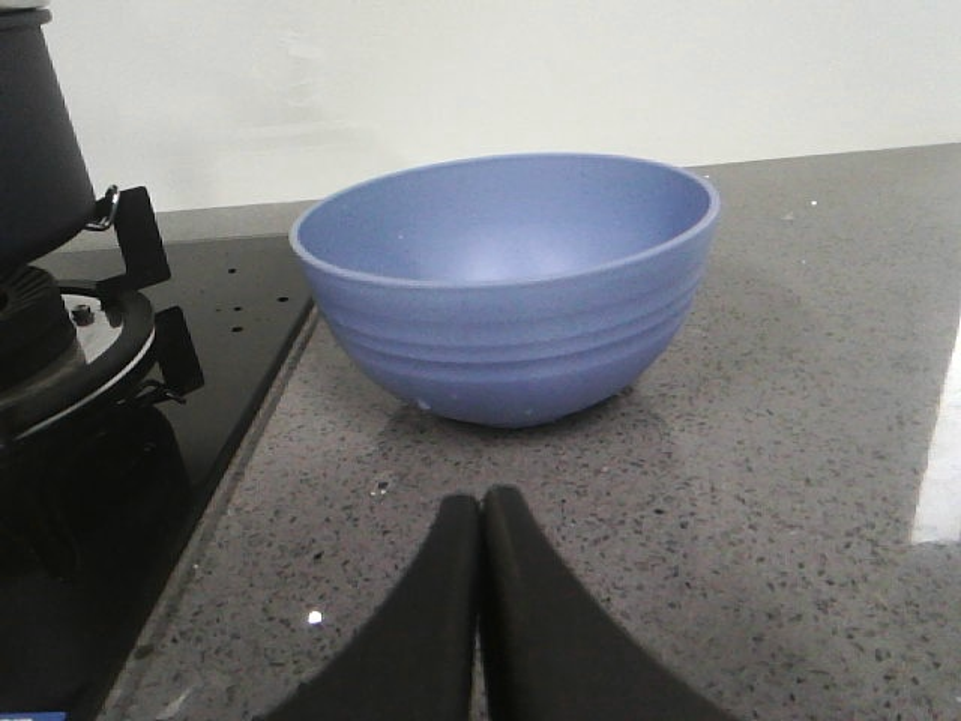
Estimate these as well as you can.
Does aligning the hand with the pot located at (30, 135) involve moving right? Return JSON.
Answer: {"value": false}
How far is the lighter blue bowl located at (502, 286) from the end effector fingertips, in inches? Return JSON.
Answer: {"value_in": 3.6}
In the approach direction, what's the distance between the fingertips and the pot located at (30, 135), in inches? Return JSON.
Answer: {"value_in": 7.3}
